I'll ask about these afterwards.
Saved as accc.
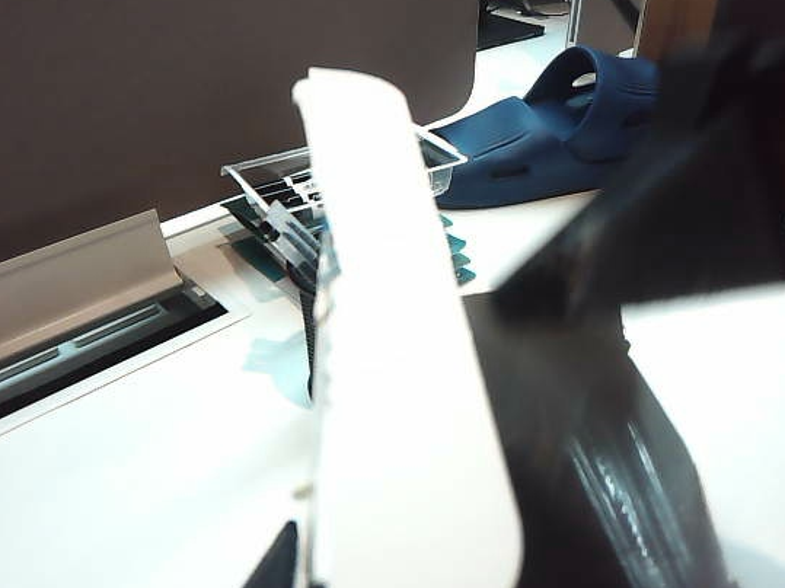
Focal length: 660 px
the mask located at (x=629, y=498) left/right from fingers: Right by 7.4 cm
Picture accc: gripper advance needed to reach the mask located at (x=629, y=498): 5.8 cm
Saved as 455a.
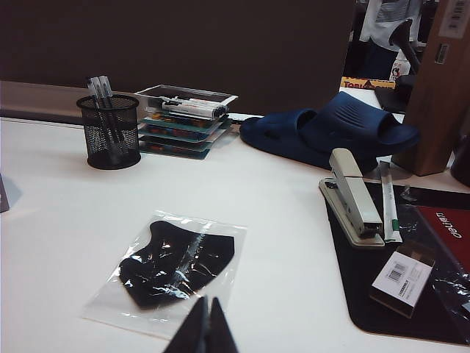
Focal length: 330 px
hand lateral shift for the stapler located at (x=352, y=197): Right by 14.1 cm
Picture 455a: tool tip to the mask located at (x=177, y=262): 26.4 cm
